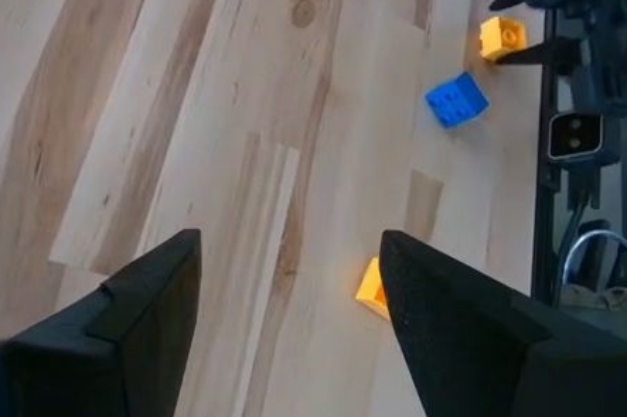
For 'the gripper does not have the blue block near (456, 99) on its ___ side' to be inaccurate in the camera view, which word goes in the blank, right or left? Right
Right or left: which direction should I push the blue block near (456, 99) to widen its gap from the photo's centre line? Right
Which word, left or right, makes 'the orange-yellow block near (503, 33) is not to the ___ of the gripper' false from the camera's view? Right
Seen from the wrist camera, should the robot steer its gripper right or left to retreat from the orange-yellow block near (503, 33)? Left
